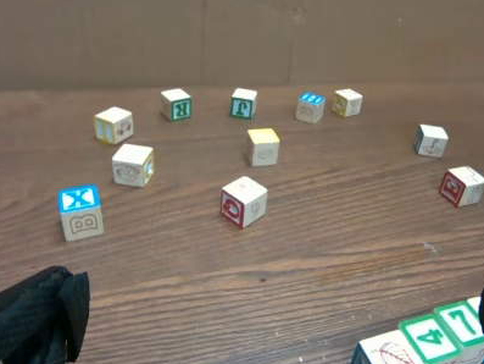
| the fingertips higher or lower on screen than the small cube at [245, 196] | Lower. |
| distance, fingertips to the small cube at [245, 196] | 256 millimetres. |
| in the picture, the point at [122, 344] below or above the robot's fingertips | Below. |
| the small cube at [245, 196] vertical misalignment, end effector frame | 117 millimetres down. |
